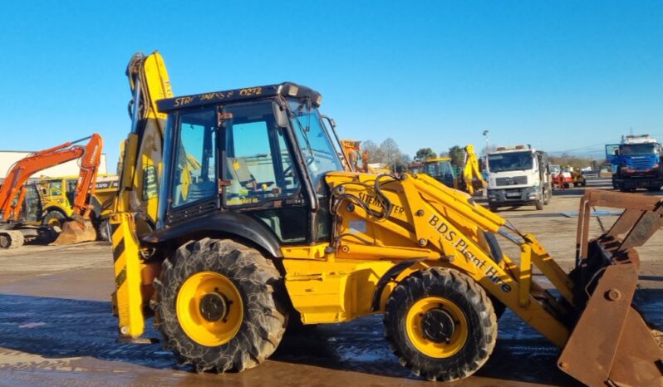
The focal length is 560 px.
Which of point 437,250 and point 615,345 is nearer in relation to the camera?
point 615,345

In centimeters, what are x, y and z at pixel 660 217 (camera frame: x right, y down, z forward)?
(253, 19, 428)

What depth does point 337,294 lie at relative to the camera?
4.75m

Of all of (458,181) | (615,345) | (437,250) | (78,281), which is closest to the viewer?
(615,345)

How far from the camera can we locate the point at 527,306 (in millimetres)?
4414

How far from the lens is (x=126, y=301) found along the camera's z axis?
5230 millimetres

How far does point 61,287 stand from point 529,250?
349 inches

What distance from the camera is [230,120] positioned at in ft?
17.2

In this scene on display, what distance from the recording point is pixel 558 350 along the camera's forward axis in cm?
516

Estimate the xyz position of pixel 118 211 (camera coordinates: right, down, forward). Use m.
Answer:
(-2.27, 0.19, 5.92)

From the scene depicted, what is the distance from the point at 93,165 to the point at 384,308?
639 inches

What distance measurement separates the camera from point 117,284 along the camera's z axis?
5266 mm

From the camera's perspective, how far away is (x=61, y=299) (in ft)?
30.0

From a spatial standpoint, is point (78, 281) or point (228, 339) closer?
point (228, 339)

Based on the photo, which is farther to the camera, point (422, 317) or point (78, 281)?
point (78, 281)

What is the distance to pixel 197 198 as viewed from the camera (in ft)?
17.6

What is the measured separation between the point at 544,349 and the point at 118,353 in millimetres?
4340

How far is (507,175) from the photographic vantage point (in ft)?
69.9

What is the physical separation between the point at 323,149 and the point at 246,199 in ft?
3.21

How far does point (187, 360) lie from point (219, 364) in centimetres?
34

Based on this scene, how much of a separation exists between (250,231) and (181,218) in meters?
0.86

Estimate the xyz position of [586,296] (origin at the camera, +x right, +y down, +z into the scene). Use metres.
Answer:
(1.93, 0.78, 4.21)

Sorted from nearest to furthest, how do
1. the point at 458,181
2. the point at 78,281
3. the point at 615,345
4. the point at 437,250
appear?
the point at 615,345 < the point at 437,250 < the point at 78,281 < the point at 458,181
